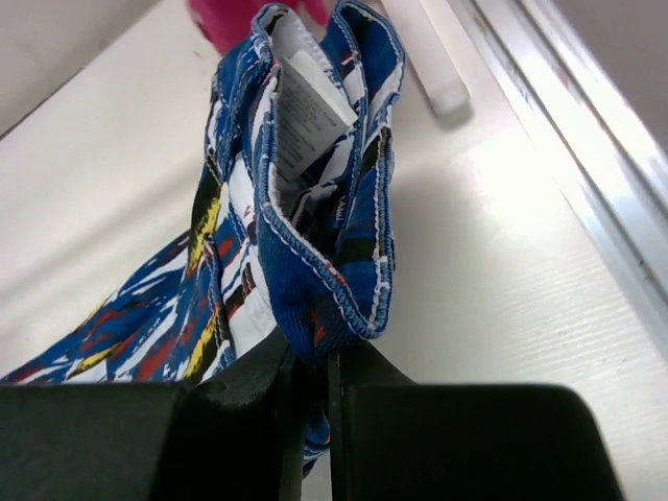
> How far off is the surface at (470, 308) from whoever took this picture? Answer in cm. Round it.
That's 33 centimetres.
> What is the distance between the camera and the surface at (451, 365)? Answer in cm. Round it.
33 centimetres or so.
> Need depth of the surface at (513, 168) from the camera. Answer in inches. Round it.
That's 13 inches.
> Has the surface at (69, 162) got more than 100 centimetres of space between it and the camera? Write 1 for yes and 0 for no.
0
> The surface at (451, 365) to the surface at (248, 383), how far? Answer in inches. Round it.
I get 11 inches.
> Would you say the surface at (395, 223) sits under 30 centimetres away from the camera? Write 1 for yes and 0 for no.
0
